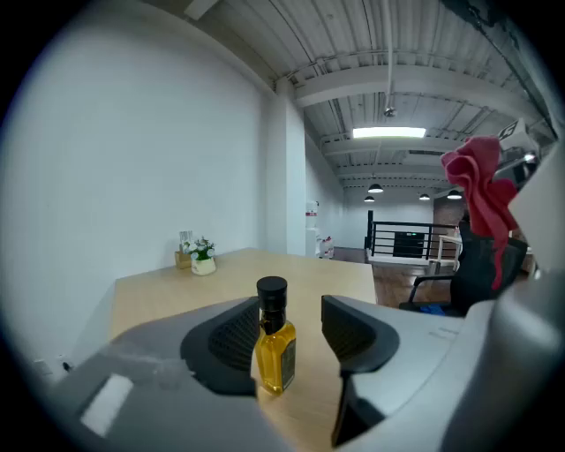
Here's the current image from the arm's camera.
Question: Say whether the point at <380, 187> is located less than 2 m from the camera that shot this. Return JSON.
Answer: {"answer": false}

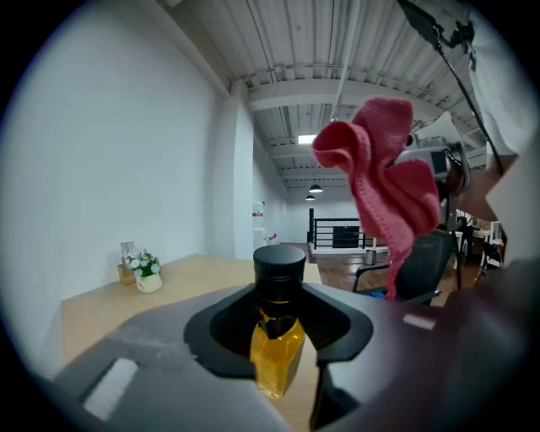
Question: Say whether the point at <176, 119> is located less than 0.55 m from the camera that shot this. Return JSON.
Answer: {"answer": false}

